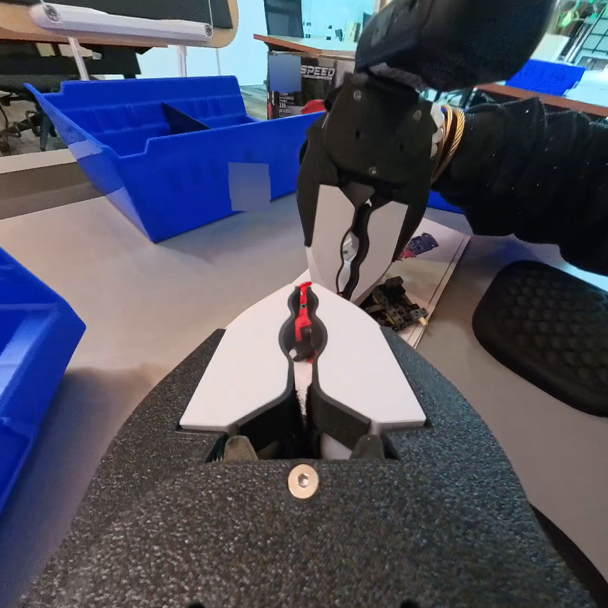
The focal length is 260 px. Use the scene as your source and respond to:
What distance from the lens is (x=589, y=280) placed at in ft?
1.058

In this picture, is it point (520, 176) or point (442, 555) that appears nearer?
point (442, 555)

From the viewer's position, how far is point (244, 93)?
13.243 feet

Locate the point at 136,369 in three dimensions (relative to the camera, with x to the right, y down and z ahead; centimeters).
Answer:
(-12.3, 4.8, 18.6)

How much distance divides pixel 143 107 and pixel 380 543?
19.87 inches

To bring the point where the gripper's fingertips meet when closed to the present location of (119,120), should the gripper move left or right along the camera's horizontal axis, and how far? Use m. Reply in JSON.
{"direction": "left", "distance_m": 0.250}

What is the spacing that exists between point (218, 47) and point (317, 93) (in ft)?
0.654

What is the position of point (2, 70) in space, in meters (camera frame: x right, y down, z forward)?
(-1.194, -0.925, 1.009)

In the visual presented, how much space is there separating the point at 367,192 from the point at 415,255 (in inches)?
6.36

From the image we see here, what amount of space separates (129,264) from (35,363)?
6.10 inches

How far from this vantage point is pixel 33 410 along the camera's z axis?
127mm

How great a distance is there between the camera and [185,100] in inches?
15.25

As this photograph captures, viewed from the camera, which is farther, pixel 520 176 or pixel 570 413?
pixel 520 176

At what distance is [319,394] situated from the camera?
2.81 inches

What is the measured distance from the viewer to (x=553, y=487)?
0.531ft

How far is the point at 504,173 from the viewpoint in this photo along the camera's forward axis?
0.219 metres

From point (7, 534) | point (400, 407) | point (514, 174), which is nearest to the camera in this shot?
point (400, 407)

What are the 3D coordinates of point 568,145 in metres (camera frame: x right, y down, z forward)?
(0.216, -0.130, 0.209)

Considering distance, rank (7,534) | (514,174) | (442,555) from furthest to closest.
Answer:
(514,174) → (7,534) → (442,555)

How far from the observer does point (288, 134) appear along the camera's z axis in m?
0.315

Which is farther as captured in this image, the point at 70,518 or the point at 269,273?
the point at 269,273

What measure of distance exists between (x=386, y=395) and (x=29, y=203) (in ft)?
1.487

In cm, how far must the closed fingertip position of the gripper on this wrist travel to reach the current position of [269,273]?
13.5

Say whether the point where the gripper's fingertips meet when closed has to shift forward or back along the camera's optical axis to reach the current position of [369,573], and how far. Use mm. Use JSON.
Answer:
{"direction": "back", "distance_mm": 105}

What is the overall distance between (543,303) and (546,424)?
0.407 feet

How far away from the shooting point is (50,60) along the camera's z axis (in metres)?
1.068

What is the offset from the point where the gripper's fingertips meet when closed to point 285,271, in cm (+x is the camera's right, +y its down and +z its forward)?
(-2.0, -2.7, 13.2)
